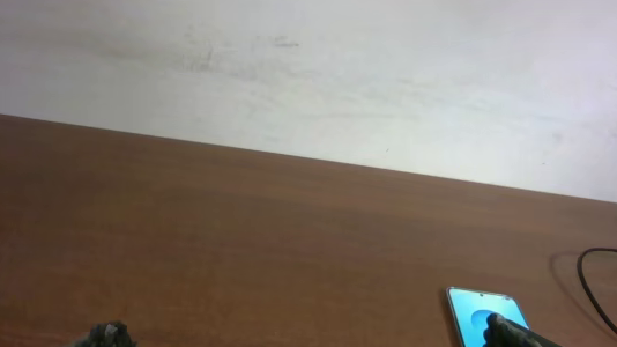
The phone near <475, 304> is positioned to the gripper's right.
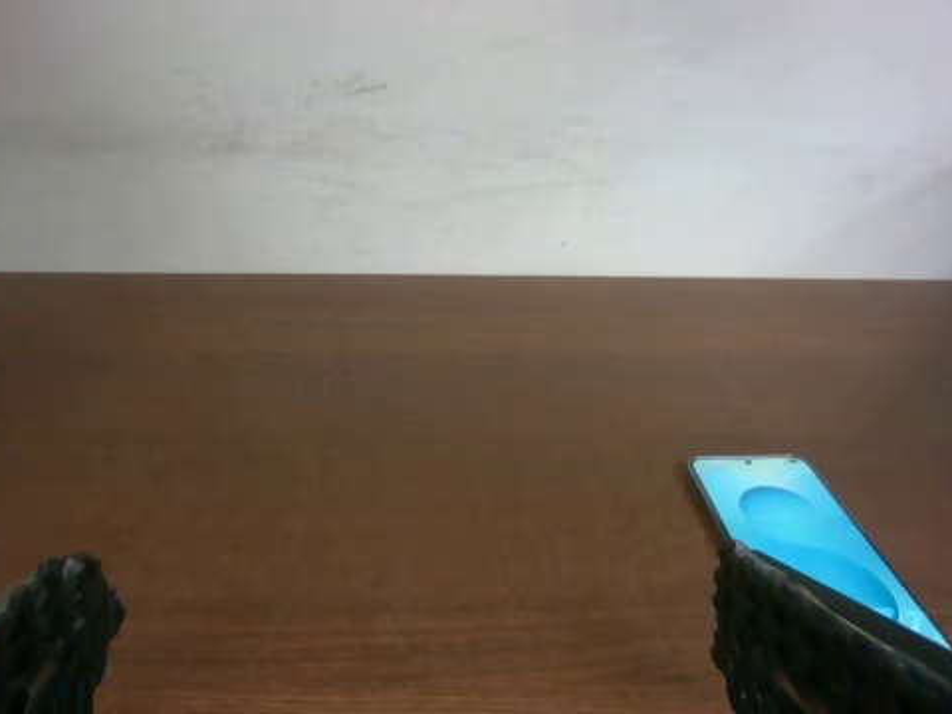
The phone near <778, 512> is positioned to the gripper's right.
